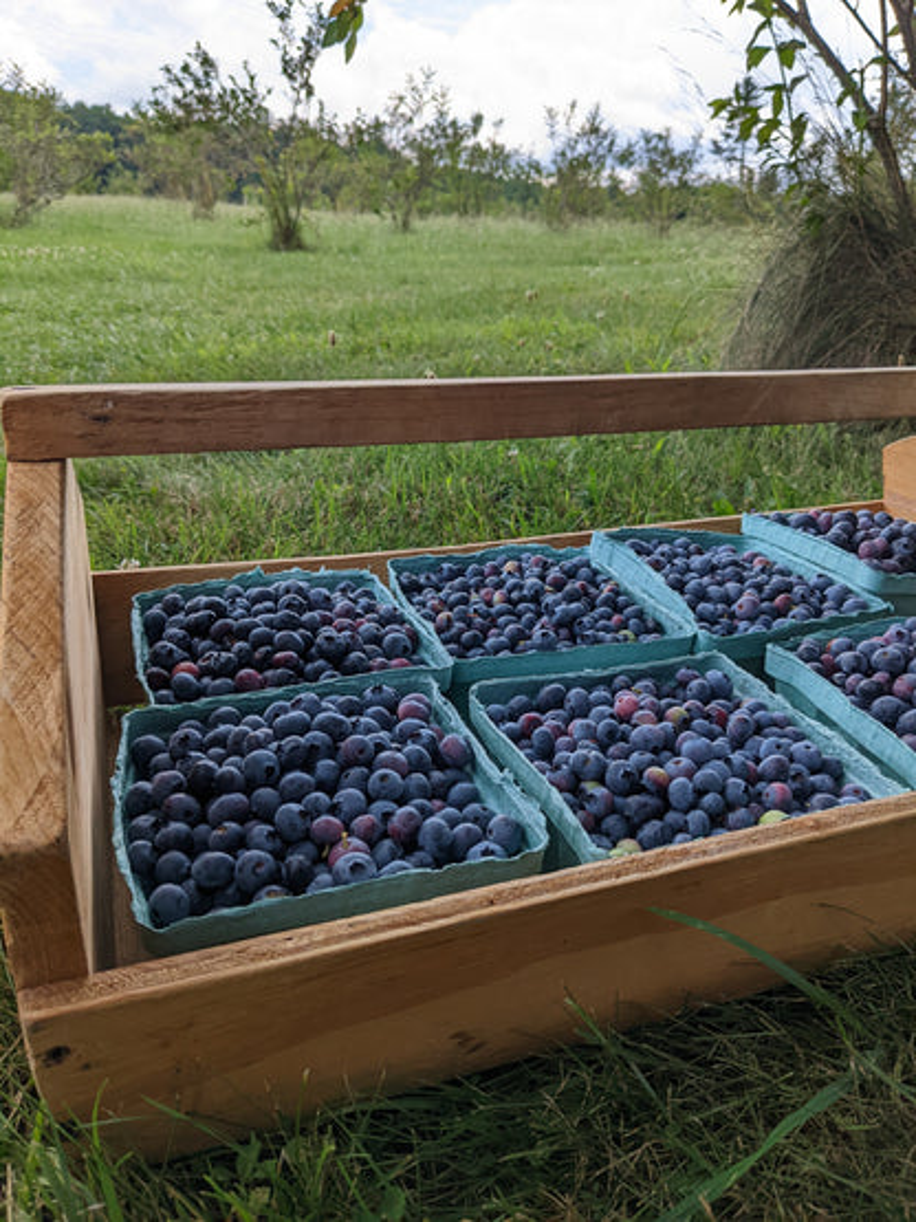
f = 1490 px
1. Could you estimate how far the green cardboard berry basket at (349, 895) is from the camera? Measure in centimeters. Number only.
45.2
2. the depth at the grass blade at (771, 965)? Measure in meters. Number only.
0.466
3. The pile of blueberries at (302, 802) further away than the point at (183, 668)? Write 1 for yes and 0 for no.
0
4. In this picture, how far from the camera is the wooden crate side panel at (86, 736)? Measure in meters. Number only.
0.494
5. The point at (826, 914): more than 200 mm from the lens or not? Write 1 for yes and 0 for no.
1
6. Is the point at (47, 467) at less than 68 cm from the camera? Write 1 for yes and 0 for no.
1
